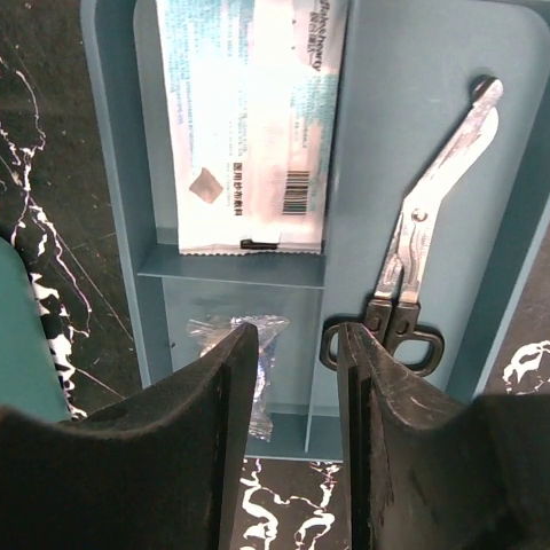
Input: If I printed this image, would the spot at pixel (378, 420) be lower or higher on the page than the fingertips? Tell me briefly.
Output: In the image, the spot at pixel (378, 420) appears lower than the fingertips.
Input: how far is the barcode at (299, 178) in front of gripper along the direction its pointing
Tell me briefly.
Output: Something like 0.059 meters.
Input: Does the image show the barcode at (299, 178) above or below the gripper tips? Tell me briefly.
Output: The barcode at (299, 178) appears above the gripper tips in the image.
